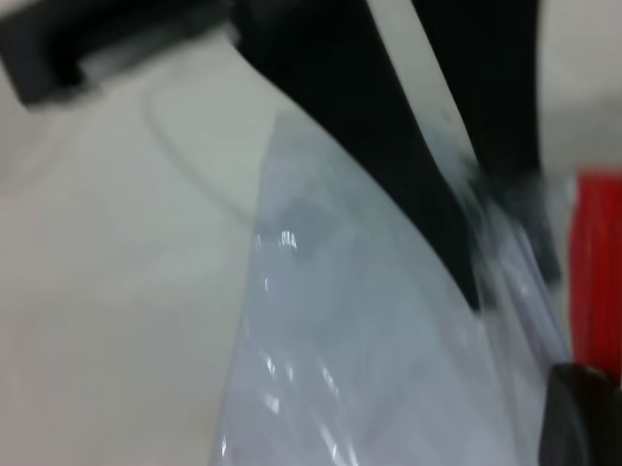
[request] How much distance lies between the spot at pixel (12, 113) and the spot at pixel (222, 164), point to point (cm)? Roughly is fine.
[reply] Approx. 13 centimeters
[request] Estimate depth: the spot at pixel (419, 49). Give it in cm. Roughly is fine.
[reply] Approx. 32 centimeters
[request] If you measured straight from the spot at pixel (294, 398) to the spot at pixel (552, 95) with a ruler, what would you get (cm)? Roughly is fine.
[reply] Approx. 16 centimeters
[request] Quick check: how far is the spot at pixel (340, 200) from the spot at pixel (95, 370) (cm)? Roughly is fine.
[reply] Approx. 13 centimeters
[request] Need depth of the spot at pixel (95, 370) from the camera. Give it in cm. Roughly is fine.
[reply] Approx. 32 centimeters
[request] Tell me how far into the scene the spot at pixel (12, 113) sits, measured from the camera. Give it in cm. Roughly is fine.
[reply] Approx. 38 centimeters
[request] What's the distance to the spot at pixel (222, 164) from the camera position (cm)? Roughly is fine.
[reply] Approx. 33 centimeters
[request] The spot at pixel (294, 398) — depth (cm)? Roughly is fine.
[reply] Approx. 29 centimeters
